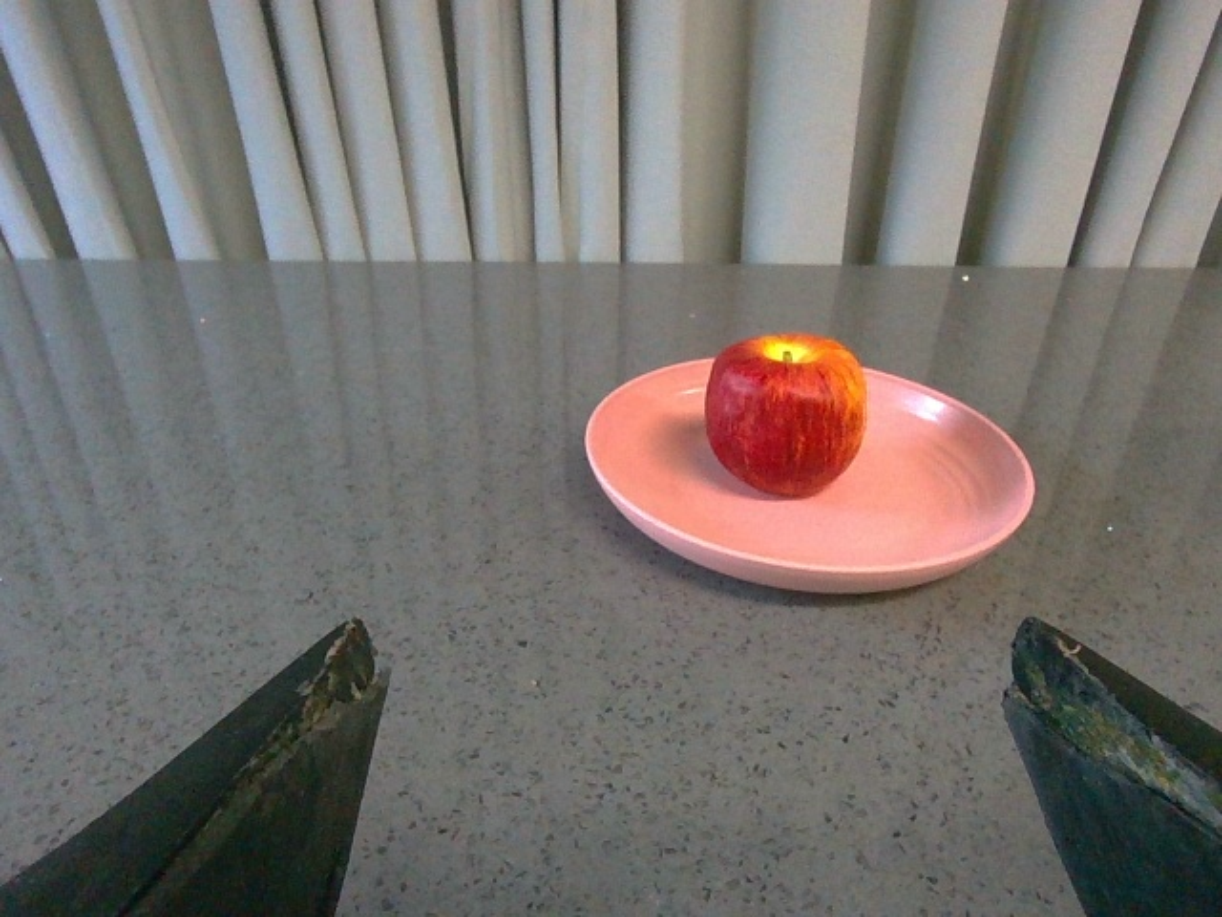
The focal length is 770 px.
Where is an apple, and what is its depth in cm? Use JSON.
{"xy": [785, 417], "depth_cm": 31.0}
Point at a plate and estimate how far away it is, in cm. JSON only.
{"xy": [936, 528], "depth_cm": 32.6}
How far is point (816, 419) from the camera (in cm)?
31.0
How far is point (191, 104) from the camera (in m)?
0.636
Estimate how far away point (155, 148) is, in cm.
63.5
